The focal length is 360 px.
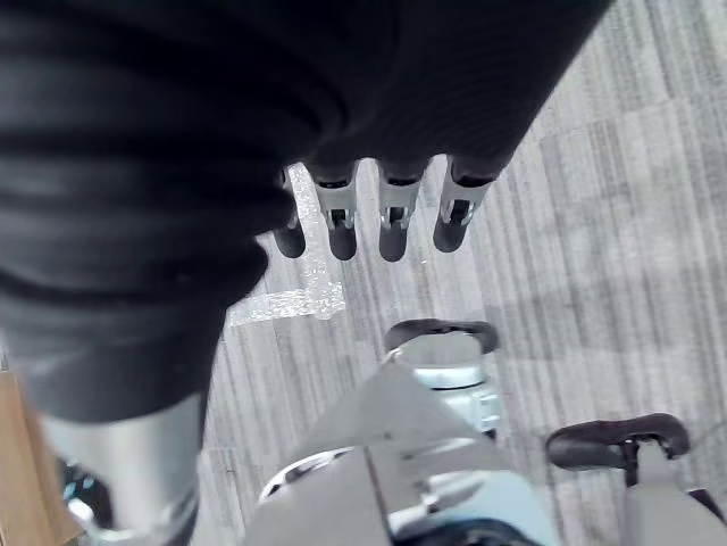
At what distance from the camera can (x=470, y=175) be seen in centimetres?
12.1

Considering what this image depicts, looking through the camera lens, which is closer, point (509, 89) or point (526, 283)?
point (509, 89)

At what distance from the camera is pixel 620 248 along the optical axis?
1.688ft

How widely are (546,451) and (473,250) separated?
0.34m

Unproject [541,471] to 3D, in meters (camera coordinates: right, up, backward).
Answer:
(0.316, -0.292, -0.579)

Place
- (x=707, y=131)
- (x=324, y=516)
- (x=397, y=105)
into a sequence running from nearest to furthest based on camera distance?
(x=397, y=105), (x=324, y=516), (x=707, y=131)

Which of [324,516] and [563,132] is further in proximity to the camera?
[563,132]

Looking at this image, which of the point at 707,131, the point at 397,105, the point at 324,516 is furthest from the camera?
the point at 707,131

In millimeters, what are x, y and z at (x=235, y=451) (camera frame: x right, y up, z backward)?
(-242, -354, -794)

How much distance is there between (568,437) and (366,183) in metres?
0.51

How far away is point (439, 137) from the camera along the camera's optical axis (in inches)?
3.29

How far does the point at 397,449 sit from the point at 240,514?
0.81 m

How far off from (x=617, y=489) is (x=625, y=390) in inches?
6.16

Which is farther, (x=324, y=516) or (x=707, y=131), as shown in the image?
(x=707, y=131)

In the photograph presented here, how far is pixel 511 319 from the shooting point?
1.828 ft

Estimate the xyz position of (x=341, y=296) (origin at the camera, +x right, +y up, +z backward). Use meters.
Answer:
(-0.007, -0.010, -0.633)

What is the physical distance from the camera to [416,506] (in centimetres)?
13.5

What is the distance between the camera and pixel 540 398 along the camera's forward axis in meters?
0.56

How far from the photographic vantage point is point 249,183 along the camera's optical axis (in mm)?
59

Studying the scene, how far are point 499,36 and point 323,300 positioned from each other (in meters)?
0.59

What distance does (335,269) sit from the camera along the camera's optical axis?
63.0cm

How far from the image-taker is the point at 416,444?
0.17 meters

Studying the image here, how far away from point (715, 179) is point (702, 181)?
1.4 centimetres
